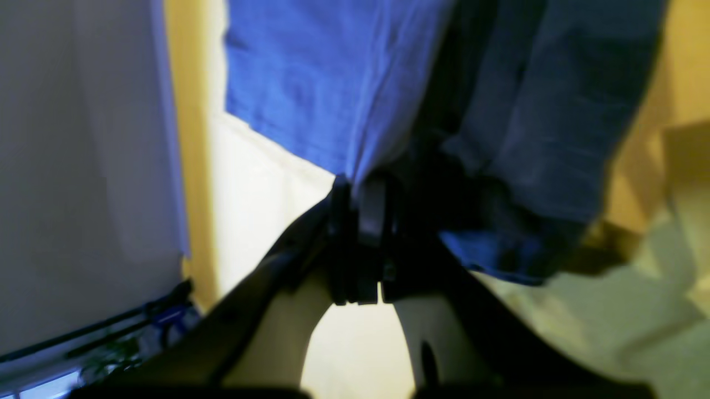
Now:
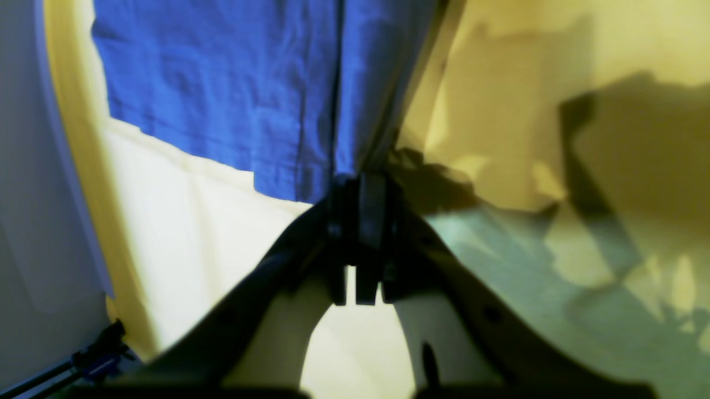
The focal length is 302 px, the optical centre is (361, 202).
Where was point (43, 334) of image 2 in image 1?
[131, 280]
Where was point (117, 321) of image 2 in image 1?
[189, 279]
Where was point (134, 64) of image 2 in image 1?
[255, 72]
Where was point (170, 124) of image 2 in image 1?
[276, 126]
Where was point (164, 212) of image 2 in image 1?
[252, 196]
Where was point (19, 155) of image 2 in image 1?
[138, 129]
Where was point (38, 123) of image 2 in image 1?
[155, 104]
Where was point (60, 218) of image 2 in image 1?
[159, 185]
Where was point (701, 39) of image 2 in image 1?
out of view
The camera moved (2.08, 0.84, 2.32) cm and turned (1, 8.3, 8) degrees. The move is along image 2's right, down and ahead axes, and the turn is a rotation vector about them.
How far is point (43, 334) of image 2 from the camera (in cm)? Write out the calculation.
In image 1: (131, 280)
Lens distortion: too large to triangulate
Depth ≈ 42.7 cm
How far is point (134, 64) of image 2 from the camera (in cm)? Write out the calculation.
In image 1: (255, 72)
Lens distortion: small
Without the rotation = (255, 72) rotated by (-1, -8.3, -8) degrees = (186, 90)
Shift in x = 186 - 134 = 52 px
Pixels from centre = 186 - 361 = -175 px
Depth = (focal length · move right - pixels from centre · move ahead) / shift = (302 · 2.08 - (-175) · 2.32) / 52 = (628.16 - (-406)) / 52 = 1034.16 / 52 = 19.9 cm
